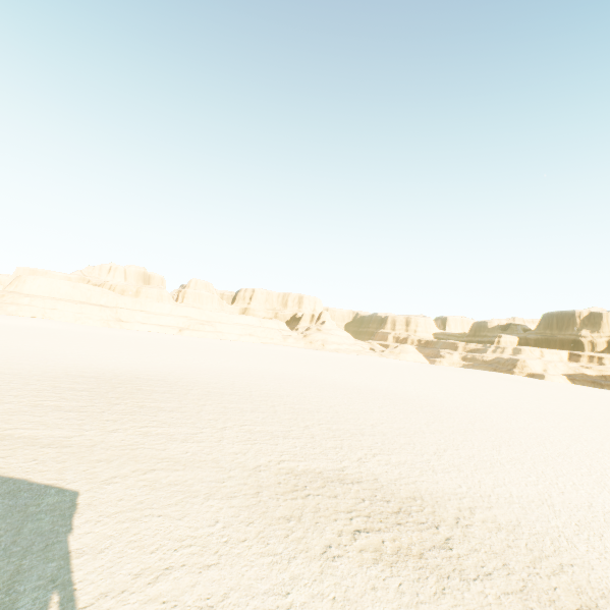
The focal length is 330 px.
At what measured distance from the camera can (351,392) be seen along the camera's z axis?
25.6 metres

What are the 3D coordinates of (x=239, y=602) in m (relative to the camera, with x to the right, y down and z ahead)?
(-0.94, 4.28, 4.63)

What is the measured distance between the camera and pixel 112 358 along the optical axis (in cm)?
2749

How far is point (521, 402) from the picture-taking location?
33.0m

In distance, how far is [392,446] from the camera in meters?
13.0

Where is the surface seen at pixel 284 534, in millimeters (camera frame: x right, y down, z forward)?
(-407, 4525, 6367)

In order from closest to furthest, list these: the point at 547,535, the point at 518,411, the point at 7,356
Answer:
the point at 547,535, the point at 7,356, the point at 518,411

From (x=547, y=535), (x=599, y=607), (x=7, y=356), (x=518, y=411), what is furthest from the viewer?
(x=518, y=411)

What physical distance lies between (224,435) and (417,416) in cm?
1263

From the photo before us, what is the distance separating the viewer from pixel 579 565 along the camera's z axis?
21.9 ft

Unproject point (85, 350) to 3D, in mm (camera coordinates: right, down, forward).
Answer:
(-21062, 4536, 30631)

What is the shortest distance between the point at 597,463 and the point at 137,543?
17956mm

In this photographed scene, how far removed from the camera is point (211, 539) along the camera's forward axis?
5913mm

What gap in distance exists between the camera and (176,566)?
16.8 ft

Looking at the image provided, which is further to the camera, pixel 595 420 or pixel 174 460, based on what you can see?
pixel 595 420

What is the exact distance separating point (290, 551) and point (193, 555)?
1690mm

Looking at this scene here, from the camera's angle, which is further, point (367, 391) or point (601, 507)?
point (367, 391)

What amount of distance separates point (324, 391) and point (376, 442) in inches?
445

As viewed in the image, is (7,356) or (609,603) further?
(7,356)

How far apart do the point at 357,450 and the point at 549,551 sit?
5.89 m

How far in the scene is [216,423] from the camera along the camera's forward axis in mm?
13040

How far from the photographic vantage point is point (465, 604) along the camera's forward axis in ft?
17.1

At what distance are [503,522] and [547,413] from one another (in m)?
25.0
